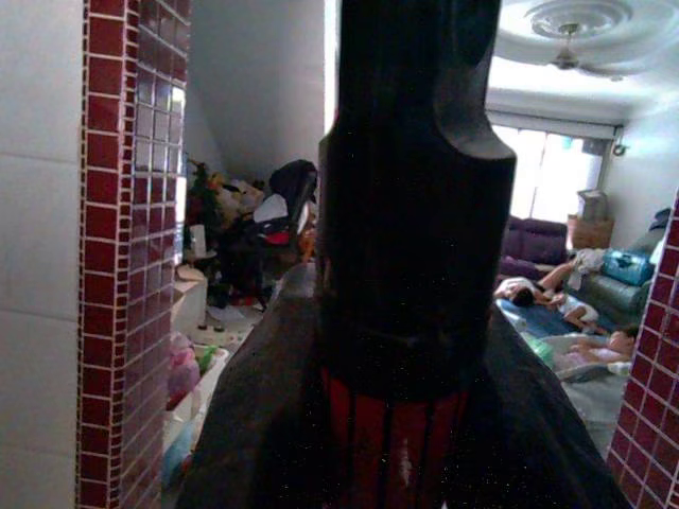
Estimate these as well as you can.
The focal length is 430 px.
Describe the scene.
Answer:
A doorway opens onto a cluttered, lived-in room with a bright window at the back. A few people are lying down on the right near some sofas, while a chair and piles of belongings are on the left. A large dark object blocks the middle of the view.
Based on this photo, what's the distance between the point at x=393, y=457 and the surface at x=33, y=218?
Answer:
Roughly 28.2 inches.
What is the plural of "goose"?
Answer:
The plural of "goose" is "geese".
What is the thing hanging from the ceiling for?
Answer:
It is a fan, used to move air and cool the room.
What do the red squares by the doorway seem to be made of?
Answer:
Glossy ceramic or glass
